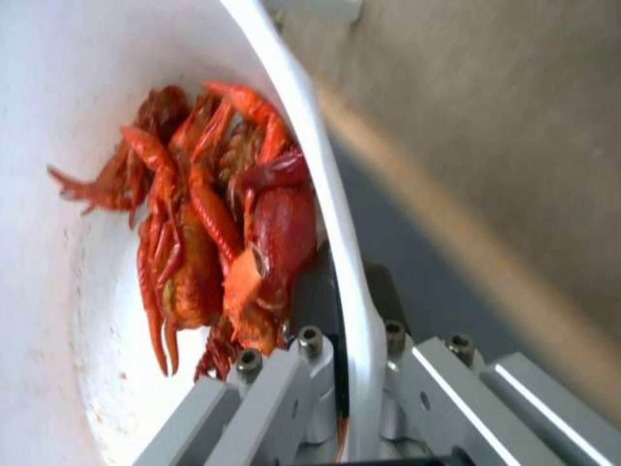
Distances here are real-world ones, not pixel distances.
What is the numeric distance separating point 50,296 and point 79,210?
0.041 meters

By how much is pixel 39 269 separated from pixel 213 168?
120mm

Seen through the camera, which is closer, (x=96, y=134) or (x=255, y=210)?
(x=255, y=210)

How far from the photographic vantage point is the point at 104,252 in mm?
189

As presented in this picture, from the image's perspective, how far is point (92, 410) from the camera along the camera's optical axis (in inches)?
7.29

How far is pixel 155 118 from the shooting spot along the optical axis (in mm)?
167

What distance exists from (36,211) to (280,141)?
0.150 meters

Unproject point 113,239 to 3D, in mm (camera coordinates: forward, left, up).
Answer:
(189, 119, -2)

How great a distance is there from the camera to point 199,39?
0.143 metres

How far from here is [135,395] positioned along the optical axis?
0.180 m

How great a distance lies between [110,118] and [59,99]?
0.023m

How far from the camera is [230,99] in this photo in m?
0.146

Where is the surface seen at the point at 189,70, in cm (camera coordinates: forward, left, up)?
(15.9, 6.2, 6.2)

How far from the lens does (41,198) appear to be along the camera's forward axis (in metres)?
0.174

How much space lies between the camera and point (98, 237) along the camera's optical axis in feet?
0.618

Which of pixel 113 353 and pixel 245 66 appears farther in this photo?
pixel 113 353

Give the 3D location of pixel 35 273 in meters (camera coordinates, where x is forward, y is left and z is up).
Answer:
(0.178, 0.157, -0.017)

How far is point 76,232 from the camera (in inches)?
7.30

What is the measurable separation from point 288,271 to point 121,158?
0.417 feet

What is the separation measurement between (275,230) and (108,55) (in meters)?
0.119
